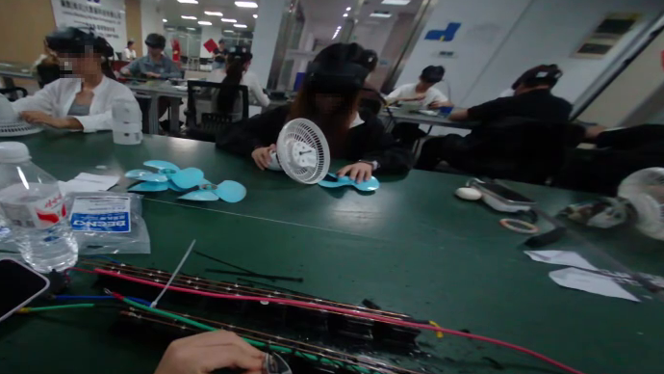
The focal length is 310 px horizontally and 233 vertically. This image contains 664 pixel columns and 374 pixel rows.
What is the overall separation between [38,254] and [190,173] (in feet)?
1.47

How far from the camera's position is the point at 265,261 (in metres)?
0.48

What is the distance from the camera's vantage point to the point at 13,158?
0.824 feet

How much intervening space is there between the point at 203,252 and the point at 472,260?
19.52 inches

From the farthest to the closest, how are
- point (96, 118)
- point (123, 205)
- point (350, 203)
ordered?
1. point (96, 118)
2. point (350, 203)
3. point (123, 205)

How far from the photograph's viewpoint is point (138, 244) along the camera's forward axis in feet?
1.37

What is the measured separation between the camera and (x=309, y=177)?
3.097 feet

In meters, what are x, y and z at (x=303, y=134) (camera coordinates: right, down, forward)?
(-0.085, -0.190, 0.940)

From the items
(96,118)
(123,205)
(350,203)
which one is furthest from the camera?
(96,118)

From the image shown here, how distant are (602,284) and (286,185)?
644 mm

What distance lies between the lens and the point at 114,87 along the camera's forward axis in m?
1.27

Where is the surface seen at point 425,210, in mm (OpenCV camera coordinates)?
(212, 86, 888)

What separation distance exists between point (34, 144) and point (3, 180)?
1009mm

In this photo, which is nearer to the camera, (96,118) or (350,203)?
(350,203)

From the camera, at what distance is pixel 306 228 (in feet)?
2.13

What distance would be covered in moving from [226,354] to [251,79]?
2.71 m

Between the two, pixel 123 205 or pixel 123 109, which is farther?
pixel 123 109

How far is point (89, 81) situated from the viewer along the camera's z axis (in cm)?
128.3

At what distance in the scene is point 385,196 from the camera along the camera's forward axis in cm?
94.2

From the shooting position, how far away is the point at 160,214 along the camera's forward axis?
0.57 m

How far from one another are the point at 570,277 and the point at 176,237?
704 mm

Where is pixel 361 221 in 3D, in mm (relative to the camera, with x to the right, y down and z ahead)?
(60, 102, 745)
